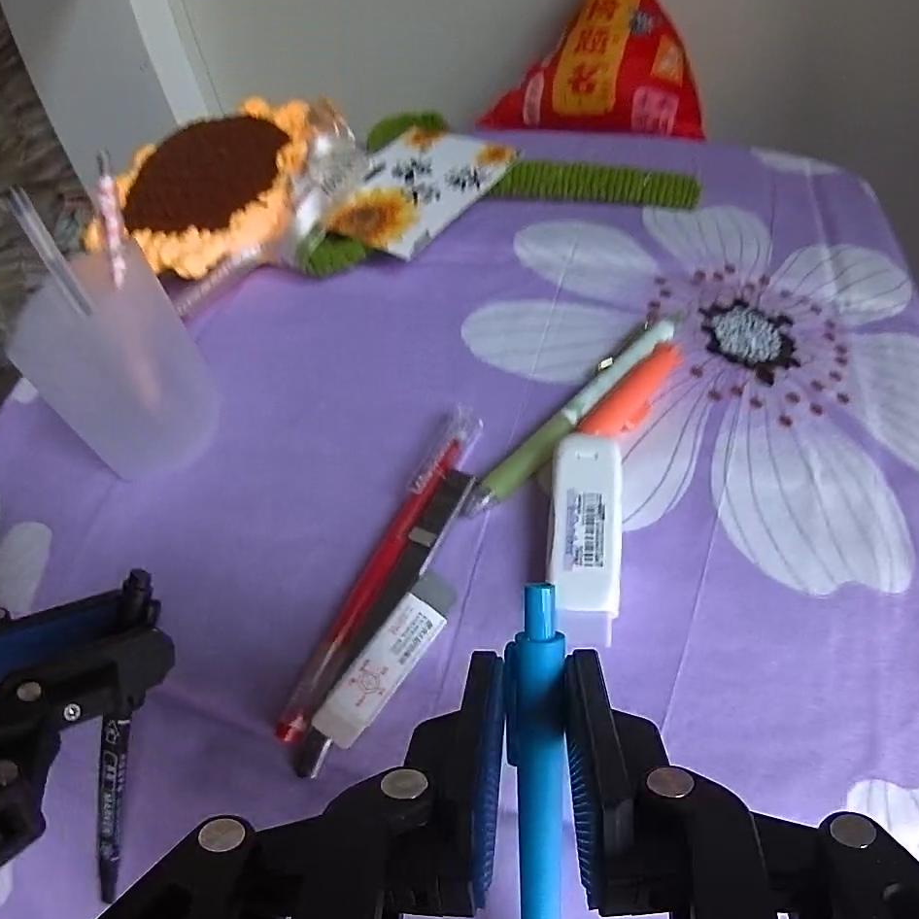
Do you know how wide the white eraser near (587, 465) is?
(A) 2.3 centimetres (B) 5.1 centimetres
A
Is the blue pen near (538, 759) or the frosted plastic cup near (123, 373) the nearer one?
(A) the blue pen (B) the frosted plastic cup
A
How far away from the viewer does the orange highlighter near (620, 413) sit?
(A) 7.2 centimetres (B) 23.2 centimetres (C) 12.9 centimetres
B
